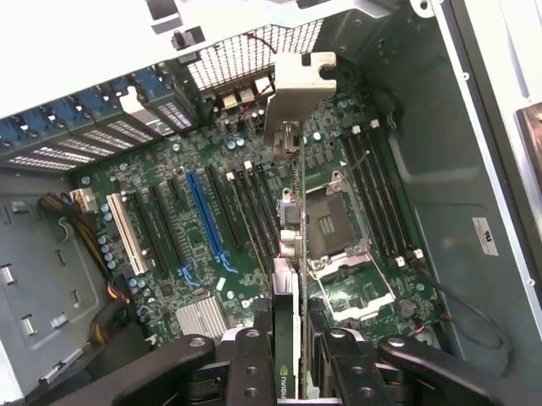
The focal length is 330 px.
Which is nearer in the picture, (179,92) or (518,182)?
(518,182)

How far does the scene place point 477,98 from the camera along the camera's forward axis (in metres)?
0.206

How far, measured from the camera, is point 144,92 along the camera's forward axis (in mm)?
236

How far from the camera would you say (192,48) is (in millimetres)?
199

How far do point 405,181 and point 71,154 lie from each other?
0.323 meters

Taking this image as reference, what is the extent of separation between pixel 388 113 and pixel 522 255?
0.180 meters

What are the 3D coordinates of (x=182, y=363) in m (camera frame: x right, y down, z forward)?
(-0.024, 0.043, 0.090)

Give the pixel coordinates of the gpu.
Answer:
[285, 334]

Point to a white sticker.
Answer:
(484, 236)

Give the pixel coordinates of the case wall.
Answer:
(440, 127)

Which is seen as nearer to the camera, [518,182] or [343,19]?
[518,182]

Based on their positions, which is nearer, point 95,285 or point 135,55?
point 135,55

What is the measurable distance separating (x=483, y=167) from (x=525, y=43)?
28.1 centimetres

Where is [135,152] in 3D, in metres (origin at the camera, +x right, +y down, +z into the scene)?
(-0.140, -0.057, 0.345)

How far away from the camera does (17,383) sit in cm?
20.6

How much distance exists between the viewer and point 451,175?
263mm

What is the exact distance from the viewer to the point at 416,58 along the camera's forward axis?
0.825 feet

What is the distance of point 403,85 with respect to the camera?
0.288 meters

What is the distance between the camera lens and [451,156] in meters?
0.251

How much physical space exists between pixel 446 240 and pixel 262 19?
24.8 centimetres
